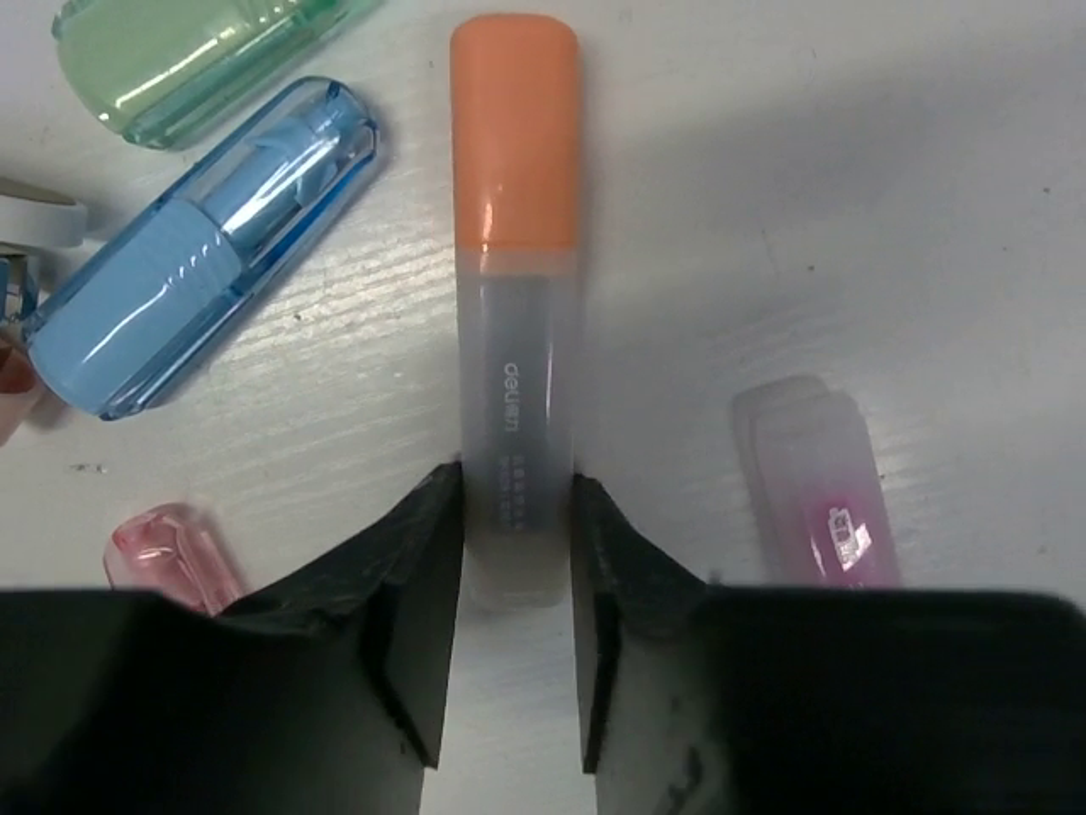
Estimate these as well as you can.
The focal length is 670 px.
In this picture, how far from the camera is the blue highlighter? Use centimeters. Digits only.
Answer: 13.0
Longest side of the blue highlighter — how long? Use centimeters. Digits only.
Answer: 8.3
